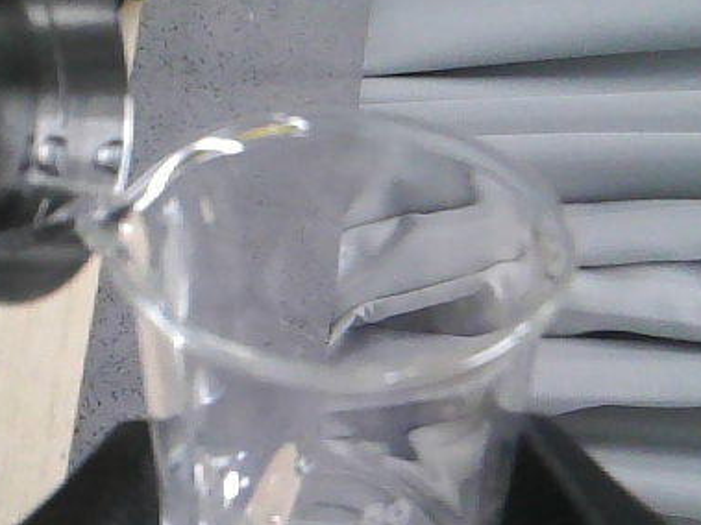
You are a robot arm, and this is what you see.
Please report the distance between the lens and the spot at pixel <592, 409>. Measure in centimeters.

57.2 centimeters

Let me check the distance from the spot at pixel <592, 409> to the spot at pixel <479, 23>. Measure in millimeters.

284 millimeters

